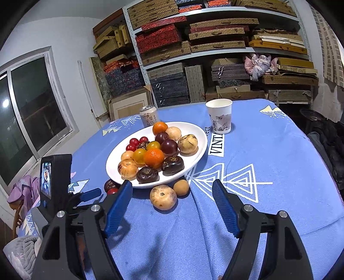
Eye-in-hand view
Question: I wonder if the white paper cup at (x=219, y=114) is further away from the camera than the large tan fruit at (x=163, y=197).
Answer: Yes.

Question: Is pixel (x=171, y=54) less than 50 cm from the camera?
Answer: No.

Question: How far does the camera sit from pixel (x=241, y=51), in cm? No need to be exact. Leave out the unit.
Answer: 86

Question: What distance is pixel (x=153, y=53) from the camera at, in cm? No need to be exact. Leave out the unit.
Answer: 110

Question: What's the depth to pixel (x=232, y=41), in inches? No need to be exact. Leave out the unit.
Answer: 33

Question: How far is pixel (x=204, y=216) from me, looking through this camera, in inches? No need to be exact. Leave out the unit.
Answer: 7

